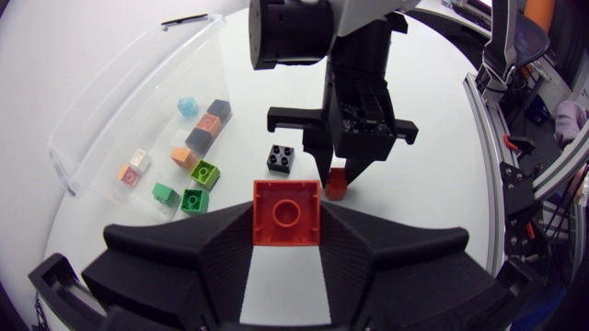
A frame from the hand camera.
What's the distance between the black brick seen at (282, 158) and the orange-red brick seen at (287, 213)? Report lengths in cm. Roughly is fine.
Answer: About 19cm
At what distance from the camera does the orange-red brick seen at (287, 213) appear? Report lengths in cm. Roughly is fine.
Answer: About 10cm
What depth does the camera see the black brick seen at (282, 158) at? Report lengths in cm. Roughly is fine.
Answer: About 28cm
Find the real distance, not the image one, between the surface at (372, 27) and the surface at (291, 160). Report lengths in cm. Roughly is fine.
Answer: About 20cm
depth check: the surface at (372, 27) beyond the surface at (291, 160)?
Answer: No
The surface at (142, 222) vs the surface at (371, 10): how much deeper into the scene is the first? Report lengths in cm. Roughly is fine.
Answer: About 14cm
